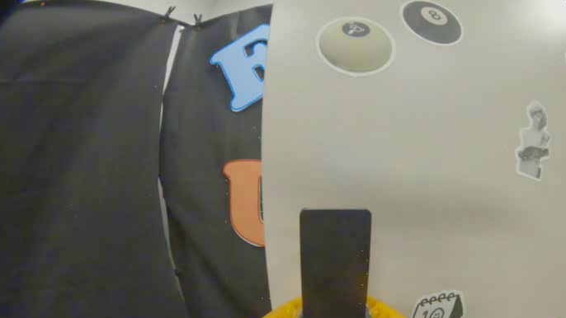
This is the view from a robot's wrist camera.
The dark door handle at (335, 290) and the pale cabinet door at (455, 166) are 11.6 centimetres apart.
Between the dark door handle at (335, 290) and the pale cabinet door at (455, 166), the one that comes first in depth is the dark door handle.
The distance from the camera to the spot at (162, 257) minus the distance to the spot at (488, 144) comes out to 76.5 centimetres.
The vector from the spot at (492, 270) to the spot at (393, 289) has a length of 8.1 centimetres.
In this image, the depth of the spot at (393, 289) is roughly 14.4 centimetres.
